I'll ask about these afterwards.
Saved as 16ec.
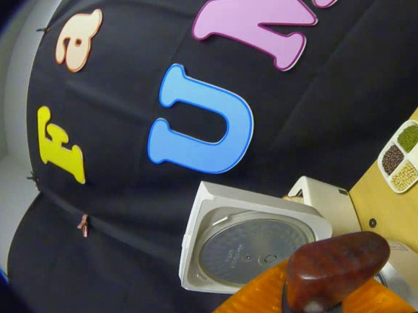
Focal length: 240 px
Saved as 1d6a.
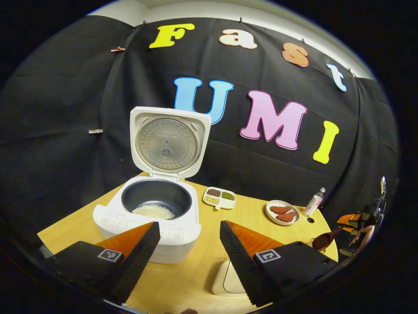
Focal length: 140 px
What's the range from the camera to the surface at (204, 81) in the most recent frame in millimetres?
Approximately 665 millimeters.
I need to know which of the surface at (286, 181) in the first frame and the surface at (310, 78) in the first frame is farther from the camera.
The surface at (286, 181) in the first frame.
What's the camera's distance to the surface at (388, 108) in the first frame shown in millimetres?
Approximately 485 millimeters.
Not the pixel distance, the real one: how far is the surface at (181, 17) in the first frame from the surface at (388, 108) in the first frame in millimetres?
Approximately 642 millimeters.
